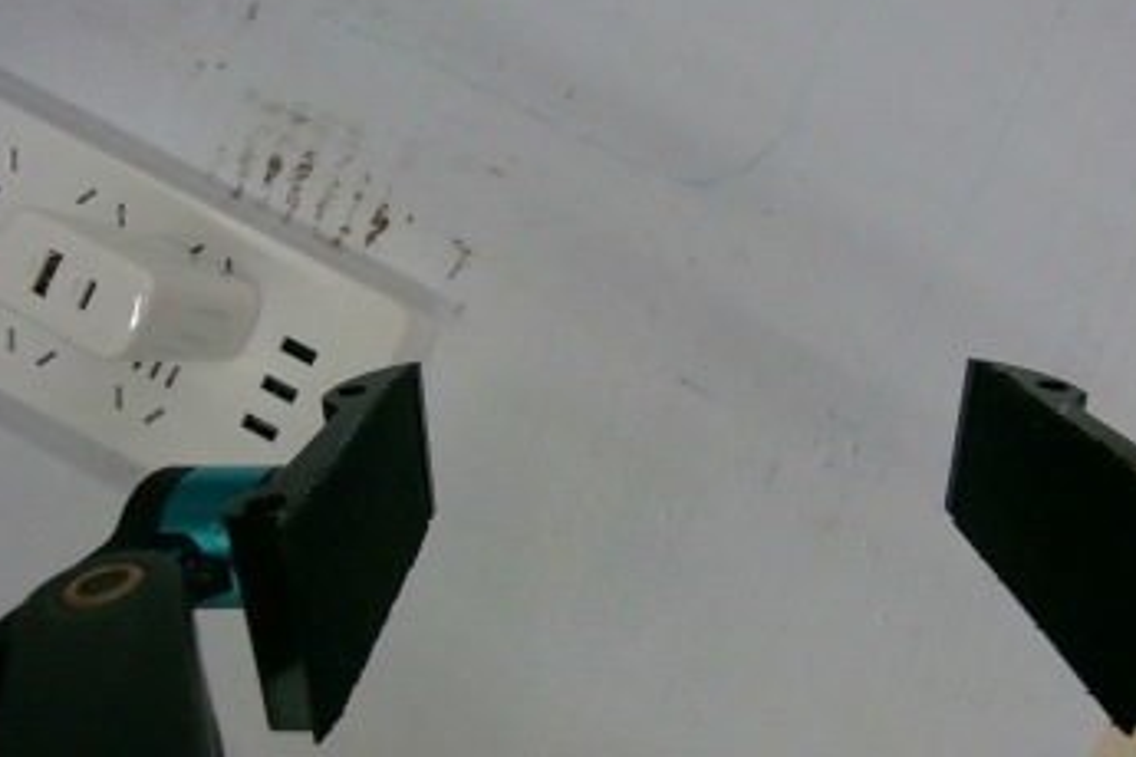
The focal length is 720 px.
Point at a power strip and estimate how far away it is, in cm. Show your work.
Position in the image: (212, 370)
Edge pixels: (56, 417), (179, 188)
Apparent size = sqrt((179 - 56)**2 + (417 - 188)**2) = 260 px
True size ~ 8.6 cm
Distance = focal length * true size / apparent size = 720 * 8.6 / 260 = 23.8 cm
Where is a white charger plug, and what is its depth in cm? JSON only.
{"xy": [113, 291], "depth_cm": 18.7}
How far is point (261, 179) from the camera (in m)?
0.26
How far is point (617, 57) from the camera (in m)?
0.26
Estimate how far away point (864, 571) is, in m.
0.24
